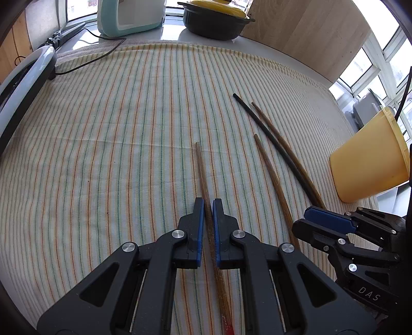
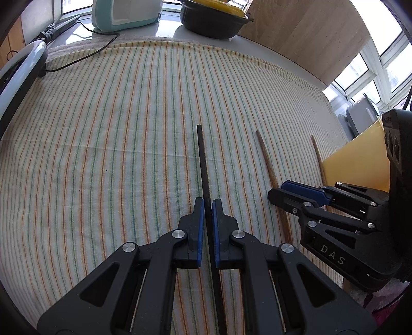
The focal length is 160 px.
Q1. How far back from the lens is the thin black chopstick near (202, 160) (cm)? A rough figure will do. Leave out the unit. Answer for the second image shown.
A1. 15

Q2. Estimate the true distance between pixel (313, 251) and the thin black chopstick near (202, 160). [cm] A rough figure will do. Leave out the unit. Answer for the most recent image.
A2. 12

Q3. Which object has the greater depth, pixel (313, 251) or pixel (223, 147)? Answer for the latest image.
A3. pixel (223, 147)

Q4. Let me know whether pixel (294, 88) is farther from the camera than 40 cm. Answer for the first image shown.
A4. no

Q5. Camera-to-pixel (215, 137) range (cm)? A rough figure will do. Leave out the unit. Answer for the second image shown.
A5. 17

